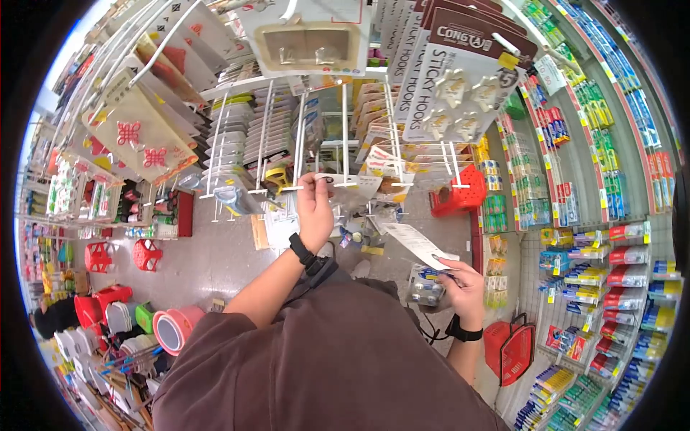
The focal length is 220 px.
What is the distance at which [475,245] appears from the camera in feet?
4.99

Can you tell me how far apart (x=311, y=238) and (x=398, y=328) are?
0.705 feet

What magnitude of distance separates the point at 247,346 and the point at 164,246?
210.4 cm

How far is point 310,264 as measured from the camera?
399 mm

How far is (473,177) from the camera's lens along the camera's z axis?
127.8 cm

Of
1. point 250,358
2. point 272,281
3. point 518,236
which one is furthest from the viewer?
point 518,236

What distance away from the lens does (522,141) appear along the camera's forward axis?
3.299 ft

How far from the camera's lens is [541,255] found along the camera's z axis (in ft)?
3.15

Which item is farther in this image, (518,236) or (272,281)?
(518,236)

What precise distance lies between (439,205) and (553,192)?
2.660ft

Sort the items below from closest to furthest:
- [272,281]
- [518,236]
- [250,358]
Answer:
[250,358]
[272,281]
[518,236]

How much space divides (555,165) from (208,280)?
246.9cm

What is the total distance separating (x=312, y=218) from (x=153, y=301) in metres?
2.26

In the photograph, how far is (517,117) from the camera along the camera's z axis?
1157mm

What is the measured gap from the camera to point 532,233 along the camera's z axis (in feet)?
4.19

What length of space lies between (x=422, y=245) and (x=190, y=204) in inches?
69.78

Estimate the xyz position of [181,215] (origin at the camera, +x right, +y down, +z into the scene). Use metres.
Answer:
(-1.335, -0.039, 1.355)

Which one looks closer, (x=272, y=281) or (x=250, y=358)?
(x=250, y=358)

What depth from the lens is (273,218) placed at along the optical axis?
1195mm

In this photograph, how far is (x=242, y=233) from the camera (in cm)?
153.2

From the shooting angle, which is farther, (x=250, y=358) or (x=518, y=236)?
(x=518, y=236)

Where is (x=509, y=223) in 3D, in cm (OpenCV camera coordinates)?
(115.9, 1.9, 134.2)

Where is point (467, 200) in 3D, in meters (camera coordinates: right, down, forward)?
(0.743, -0.131, 1.303)
